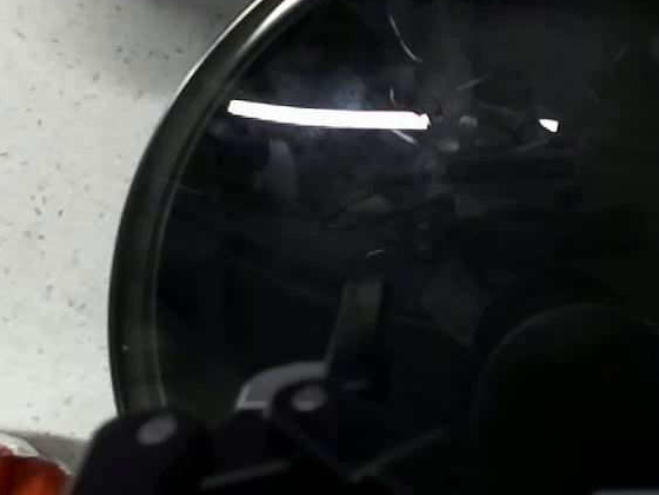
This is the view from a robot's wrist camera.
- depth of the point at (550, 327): 8 inches
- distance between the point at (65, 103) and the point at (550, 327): 8 inches
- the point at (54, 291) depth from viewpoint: 14 inches
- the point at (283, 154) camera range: 10 inches
